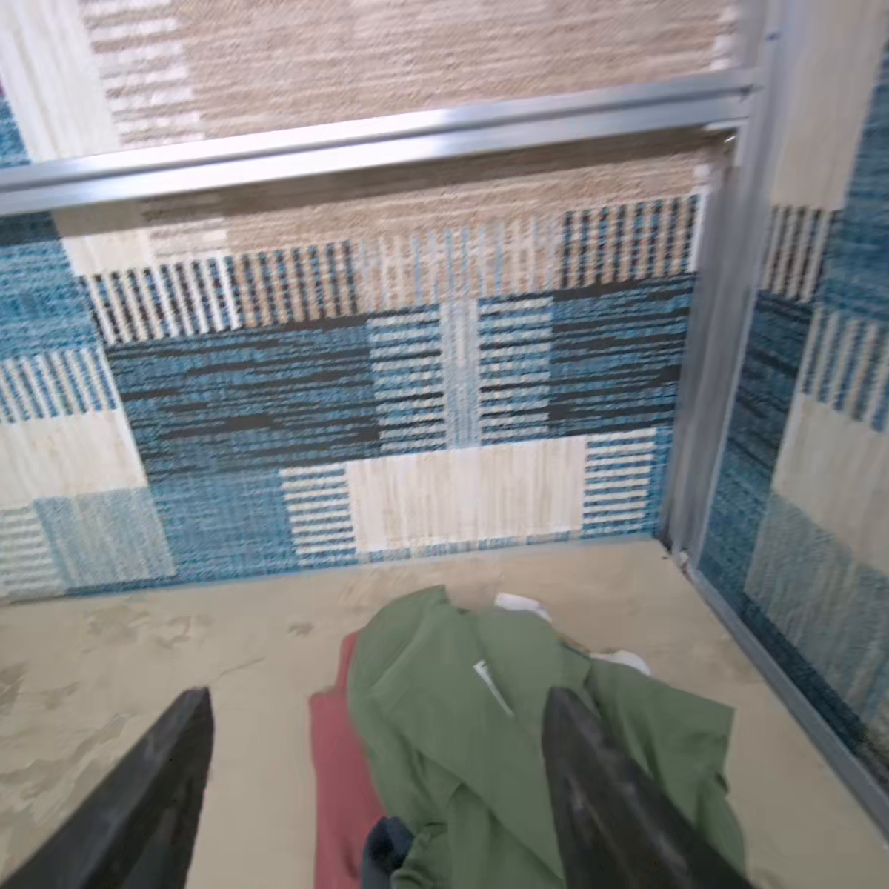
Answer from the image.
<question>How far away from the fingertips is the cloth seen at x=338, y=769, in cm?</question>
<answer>29.0 centimeters</answer>
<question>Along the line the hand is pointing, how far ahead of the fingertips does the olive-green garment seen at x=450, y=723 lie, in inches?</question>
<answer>4.9 inches</answer>
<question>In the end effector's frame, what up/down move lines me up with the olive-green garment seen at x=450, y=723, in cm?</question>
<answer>down by 17.6 centimeters</answer>
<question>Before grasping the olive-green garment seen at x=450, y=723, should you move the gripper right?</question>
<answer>yes</answer>
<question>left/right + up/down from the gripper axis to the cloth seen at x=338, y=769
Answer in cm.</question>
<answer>left by 2.4 centimeters; down by 25.0 centimeters</answer>
